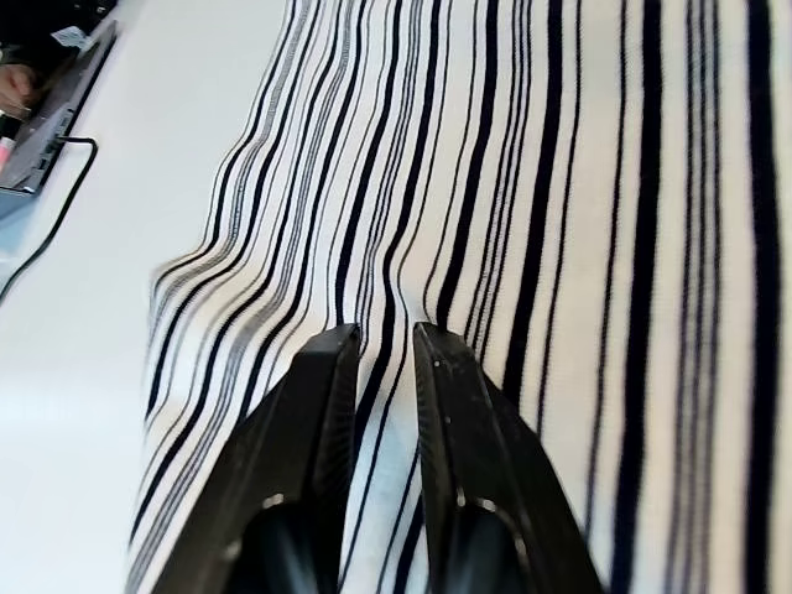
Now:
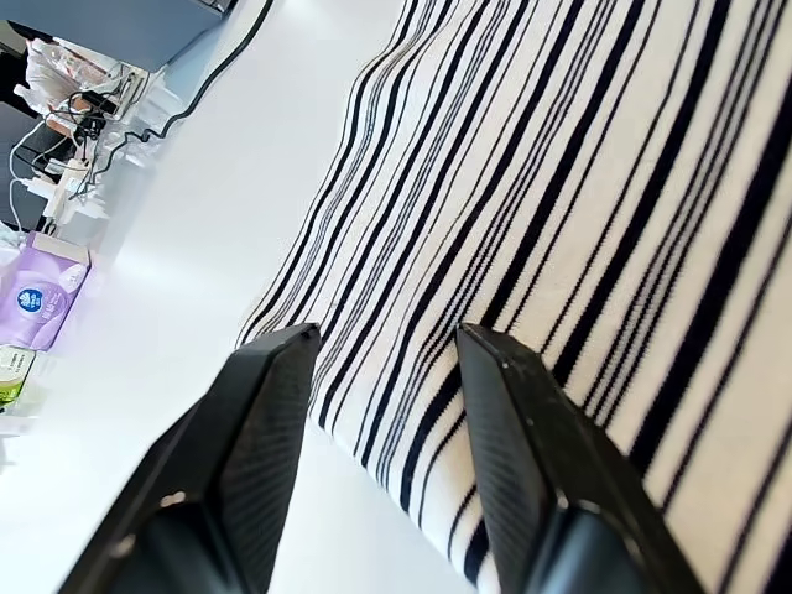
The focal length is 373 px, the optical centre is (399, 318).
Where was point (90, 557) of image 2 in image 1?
on the gripper
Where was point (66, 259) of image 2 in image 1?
out of view
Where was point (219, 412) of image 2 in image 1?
on the gripper
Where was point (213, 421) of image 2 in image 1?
on the gripper
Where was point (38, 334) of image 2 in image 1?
out of view
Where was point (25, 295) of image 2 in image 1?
out of view
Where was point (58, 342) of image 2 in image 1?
out of view
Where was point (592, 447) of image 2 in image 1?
on the gripper
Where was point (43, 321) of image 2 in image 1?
out of view
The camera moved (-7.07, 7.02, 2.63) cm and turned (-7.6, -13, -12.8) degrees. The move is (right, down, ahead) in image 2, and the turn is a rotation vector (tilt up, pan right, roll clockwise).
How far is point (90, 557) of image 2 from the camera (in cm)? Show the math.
Match in image 1: it moves with the camera, so can't triangulate
Depth ≈ 4.5 cm
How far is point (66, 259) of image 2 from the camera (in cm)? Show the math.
Match in image 1: out of view, so can't triangulate
Depth ≈ 45.2 cm
